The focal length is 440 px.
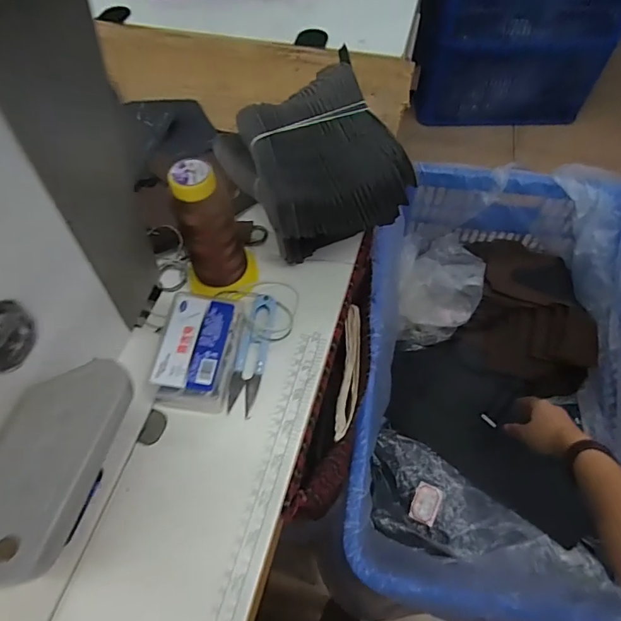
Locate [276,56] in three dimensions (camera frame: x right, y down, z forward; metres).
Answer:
(-0.041, -0.308, 0.535)

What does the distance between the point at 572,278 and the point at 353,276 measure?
0.543 m

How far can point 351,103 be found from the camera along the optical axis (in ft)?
1.262

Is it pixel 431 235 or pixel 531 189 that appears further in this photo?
pixel 431 235

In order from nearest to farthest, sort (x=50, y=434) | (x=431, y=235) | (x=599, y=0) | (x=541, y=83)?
(x=50, y=434), (x=431, y=235), (x=599, y=0), (x=541, y=83)

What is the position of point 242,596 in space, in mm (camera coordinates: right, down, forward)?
(-43, 178, 275)

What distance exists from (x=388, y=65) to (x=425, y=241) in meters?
0.379

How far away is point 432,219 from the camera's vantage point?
780 millimetres

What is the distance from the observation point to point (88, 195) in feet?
0.817

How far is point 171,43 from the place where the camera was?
548 mm

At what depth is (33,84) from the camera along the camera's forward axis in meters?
0.191

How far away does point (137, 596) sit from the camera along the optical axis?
30.4 centimetres

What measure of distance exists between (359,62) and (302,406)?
0.417 meters

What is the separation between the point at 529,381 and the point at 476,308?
138mm

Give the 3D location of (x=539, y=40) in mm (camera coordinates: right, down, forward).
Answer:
(705, -832, 1362)

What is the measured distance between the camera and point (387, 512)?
615 mm

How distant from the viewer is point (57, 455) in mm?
222

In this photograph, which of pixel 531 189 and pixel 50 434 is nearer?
pixel 50 434

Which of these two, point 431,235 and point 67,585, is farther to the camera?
point 431,235

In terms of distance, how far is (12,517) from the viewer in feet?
0.686

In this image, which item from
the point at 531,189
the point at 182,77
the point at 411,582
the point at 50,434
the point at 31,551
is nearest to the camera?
the point at 31,551

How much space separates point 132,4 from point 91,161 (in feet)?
1.641

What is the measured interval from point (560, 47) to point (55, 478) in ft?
5.683
